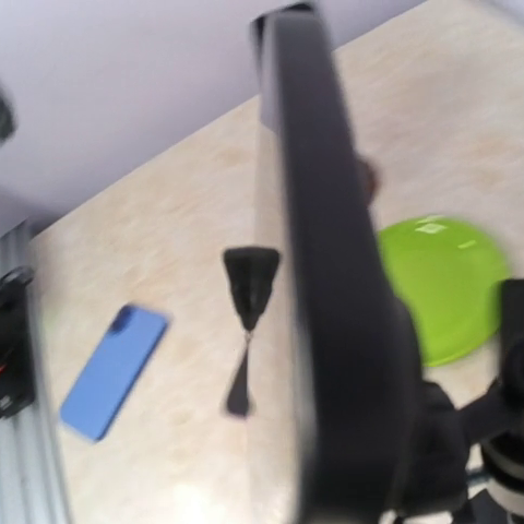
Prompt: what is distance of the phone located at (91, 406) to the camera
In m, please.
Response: 0.535 m

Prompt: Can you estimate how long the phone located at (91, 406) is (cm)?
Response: 14.4 cm

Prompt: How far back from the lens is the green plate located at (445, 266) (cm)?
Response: 49.3 cm

